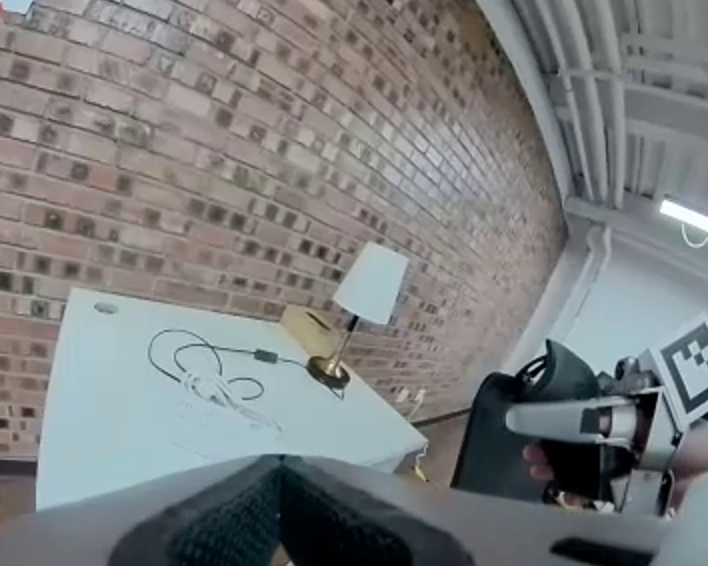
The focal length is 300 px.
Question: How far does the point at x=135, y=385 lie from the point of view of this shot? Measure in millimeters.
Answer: approximately 395 mm

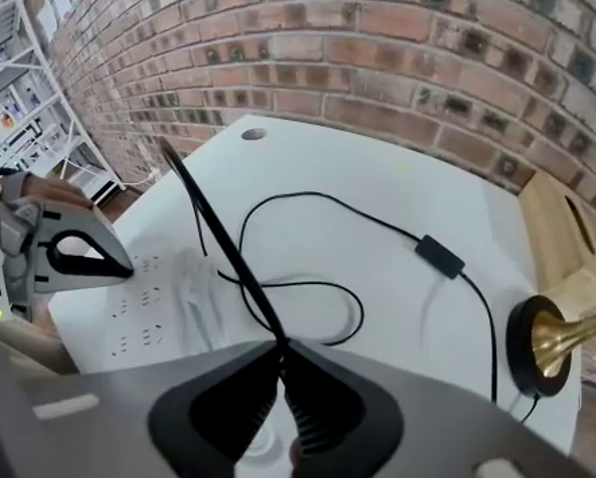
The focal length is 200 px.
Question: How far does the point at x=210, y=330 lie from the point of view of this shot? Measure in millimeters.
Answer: approximately 170 mm

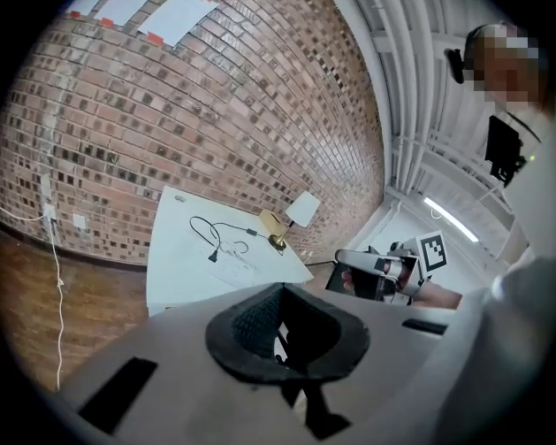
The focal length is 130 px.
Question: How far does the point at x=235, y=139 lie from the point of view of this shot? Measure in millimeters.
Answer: approximately 621 mm

